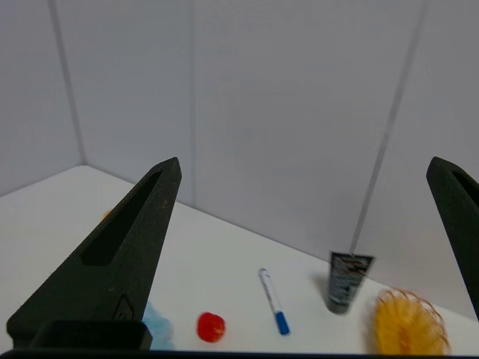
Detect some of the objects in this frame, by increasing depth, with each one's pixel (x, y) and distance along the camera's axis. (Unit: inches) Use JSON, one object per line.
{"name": "small orange object", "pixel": [210, 327], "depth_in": 20.0}
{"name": "black tube", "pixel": [348, 271], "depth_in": 21.8}
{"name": "yellow mesh object", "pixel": [405, 323], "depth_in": 21.9}
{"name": "blue and white marker", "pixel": [265, 277], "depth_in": 25.2}

